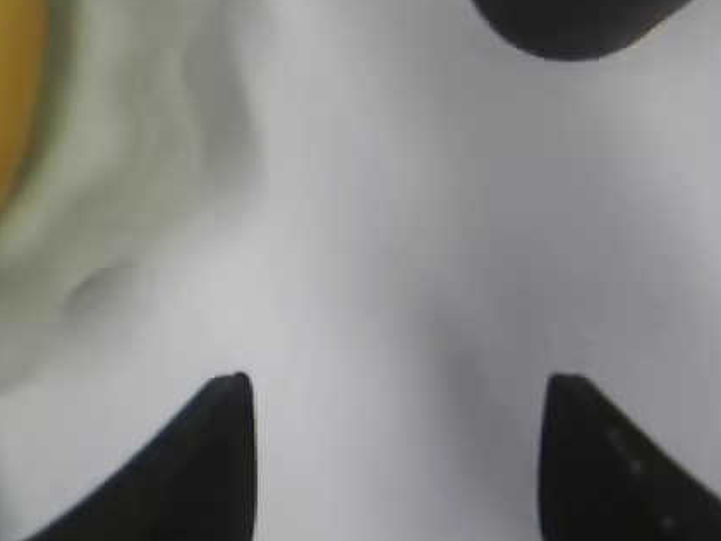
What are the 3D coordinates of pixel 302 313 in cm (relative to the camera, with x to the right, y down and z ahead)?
(-2.0, 1.4, 28.9)

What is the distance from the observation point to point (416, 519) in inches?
11.52

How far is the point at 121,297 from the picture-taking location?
0.951 feet

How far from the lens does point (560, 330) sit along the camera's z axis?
28.7 cm

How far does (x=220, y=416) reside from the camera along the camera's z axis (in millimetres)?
104

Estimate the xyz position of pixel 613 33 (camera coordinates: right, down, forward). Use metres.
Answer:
(0.074, -0.069, 0.241)

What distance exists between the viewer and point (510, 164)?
284 millimetres

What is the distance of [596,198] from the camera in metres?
0.284

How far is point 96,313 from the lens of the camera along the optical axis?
0.953 ft

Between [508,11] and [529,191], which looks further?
[529,191]

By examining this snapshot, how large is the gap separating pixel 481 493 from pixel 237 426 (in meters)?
0.201

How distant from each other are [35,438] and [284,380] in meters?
0.086

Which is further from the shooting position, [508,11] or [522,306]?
[522,306]

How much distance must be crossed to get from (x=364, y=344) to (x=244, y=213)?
0.198 feet

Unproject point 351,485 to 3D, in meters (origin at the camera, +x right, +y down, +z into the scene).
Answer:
(-0.003, 0.072, 0.293)

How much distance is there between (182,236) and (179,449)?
19.8 centimetres

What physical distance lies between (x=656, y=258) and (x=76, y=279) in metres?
0.196

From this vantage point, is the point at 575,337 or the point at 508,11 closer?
the point at 508,11

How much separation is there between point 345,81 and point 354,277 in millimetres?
67

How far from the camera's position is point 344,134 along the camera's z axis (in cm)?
28.4

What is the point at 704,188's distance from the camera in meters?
0.283
